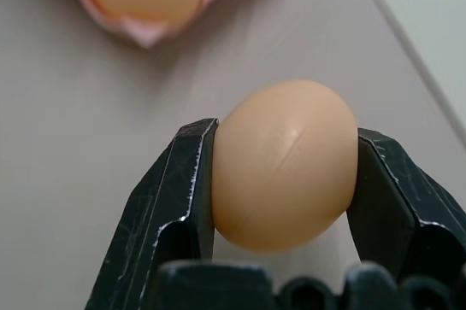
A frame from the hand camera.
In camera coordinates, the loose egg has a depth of 3 inches.
